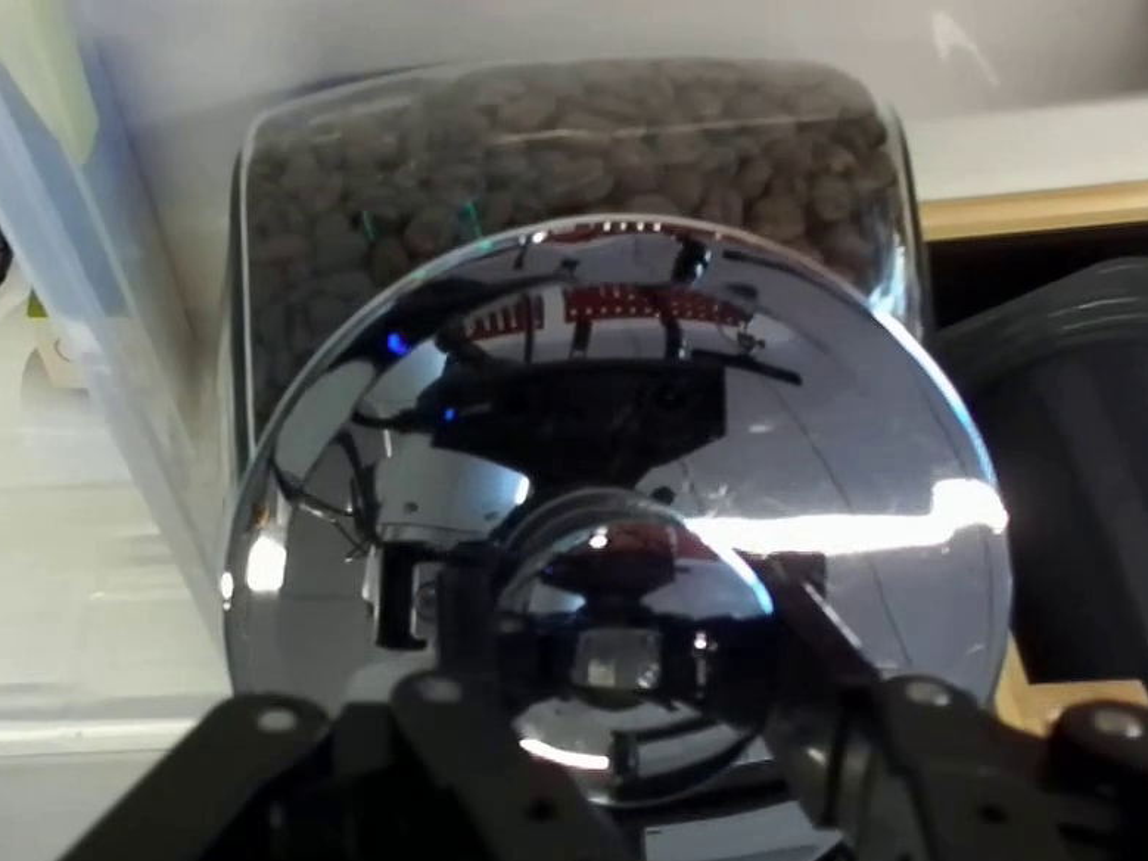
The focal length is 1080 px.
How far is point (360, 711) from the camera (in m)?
0.13
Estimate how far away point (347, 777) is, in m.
0.12
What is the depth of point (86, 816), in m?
0.38
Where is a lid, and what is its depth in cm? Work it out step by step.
Pixel: (624, 401)
Edges: (283, 399), (1006, 613)
Size in pixels = sqrt((1006 - 283)^2 + (613 - 399)^2) = 754 px
Physical size: about 12.2 cm
Depth = focal length * physical size / size in pixels = 1080 * 12.2 / 754 = 17.5 cm
